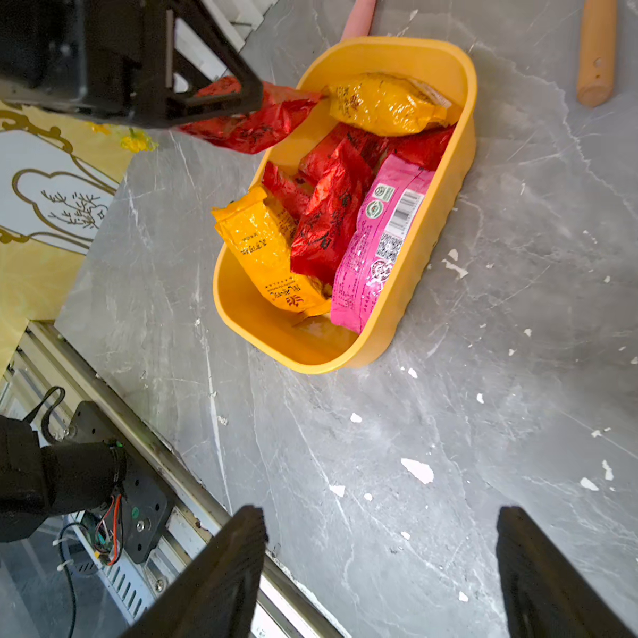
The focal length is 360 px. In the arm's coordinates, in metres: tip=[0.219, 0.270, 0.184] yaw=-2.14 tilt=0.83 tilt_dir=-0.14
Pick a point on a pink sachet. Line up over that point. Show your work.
Pink sachet: at (400, 187)
Spot straight below the gripper: (479, 465)
Gap right in the picture ~ -0.034 m
Gap up in the picture ~ 0.183 m
Picture right, in the arm's axes = (cos(yaw), sin(yaw)) = (cos(-2.14), sin(-2.14)) = (-0.539, -0.842)
Picture up, in the arm's axes = (-sin(yaw), cos(yaw)) = (0.842, -0.539)
Move = gap right * picture right + gap up * picture up = -0.034 * (-0.539, -0.842) + 0.183 * (0.842, -0.539) = (0.172, -0.070) m
Target = tip + move = (0.219, 0.270) + (0.172, -0.070) = (0.391, 0.200) m
Distance to move = sqrt(0.172**2 + (-0.070)**2) = 0.186 m
Already lined up (within 0.02 m)? 0.186 >= 0.02, so no
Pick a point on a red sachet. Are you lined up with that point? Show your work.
Red sachet: at (326, 231)
Spot straight below the gripper: (479, 465)
Gap right in the picture ~ -0.089 m
Gap up in the picture ~ 0.156 m
Picture right, in the arm's axes = (cos(yaw), sin(yaw)) = (cos(-2.14), sin(-2.14)) = (-0.539, -0.842)
Picture up, in the arm's axes = (-sin(yaw), cos(yaw)) = (0.842, -0.539)
Move = gap right * picture right + gap up * picture up = -0.089 * (-0.539, -0.842) + 0.156 * (0.842, -0.539) = (0.179, -0.009) m
Target = tip + move = (0.219, 0.270) + (0.179, -0.009) = (0.398, 0.261) m
Distance to move = sqrt(0.179**2 + (-0.009)**2) = 0.179 m
Lined up (within 0.02 m)? 0.179 >= 0.02, so no
